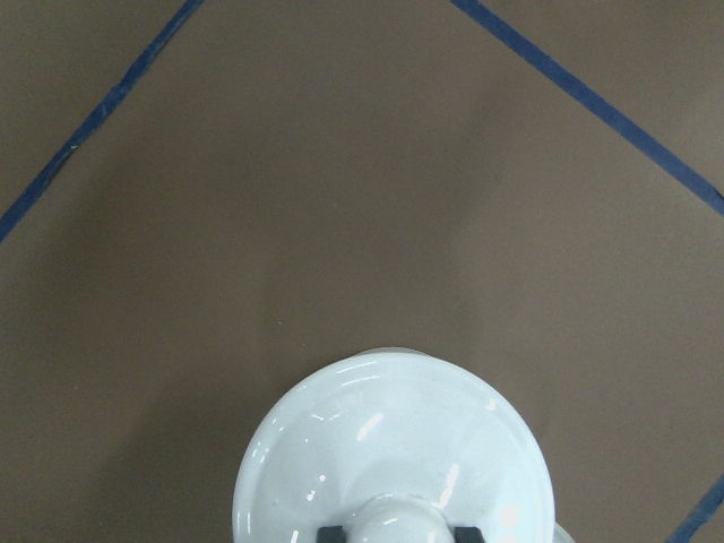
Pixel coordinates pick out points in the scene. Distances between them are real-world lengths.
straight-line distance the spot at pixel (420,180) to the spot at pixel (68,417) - 23.7 cm.
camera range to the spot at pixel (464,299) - 28.6 cm.
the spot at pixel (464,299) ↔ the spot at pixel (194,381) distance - 15.5 cm.
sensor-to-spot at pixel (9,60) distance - 30.7 cm.
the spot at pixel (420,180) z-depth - 29.0 cm.
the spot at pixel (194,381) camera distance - 29.1 cm.
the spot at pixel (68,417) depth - 29.3 cm.
